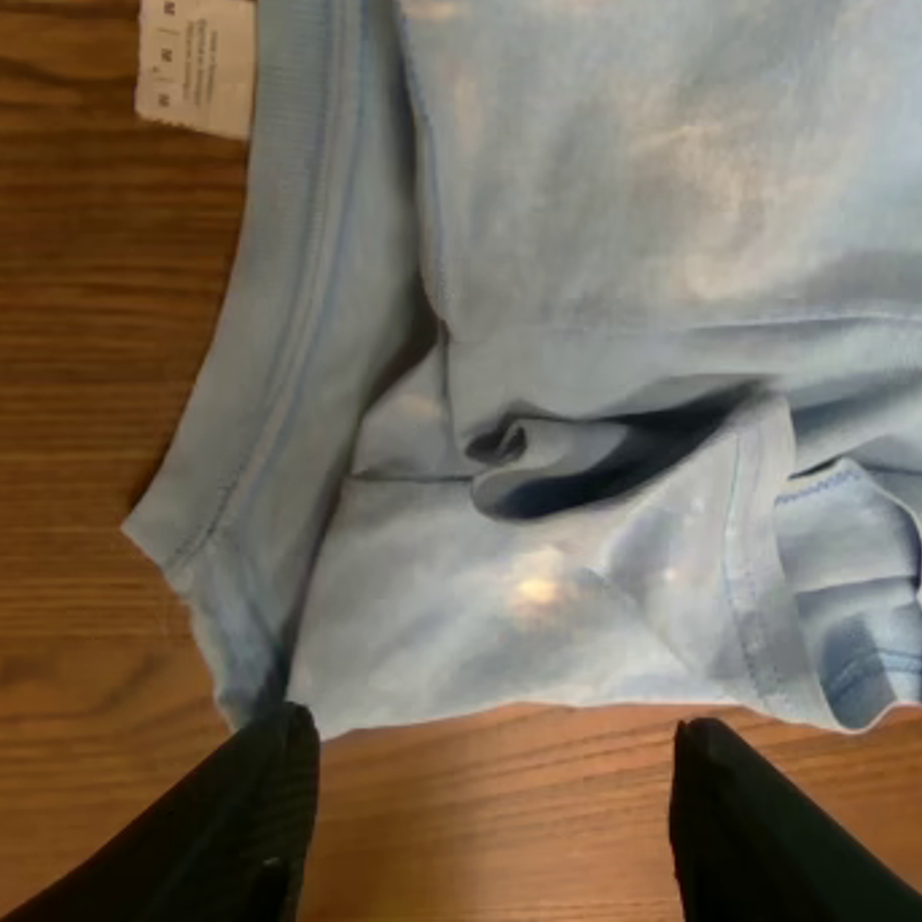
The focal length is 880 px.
How far should the end effector advance along its axis to be level with the T-shirt at (780, 374) (centimeters)? Answer in a sentence.
Answer:
Ignoring sideways offset, the T-shirt at (780, 374) is ahead of the fingertips along the tool axis by 13.0cm.
Give the horizontal offset in the image from the fingertips to the T-shirt at (780, 374). [centimeters] Answer in a sentence.
Answer:
The sideways correction needed to align the end effector with the T-shirt at (780, 374) is 7.0cm to the right.
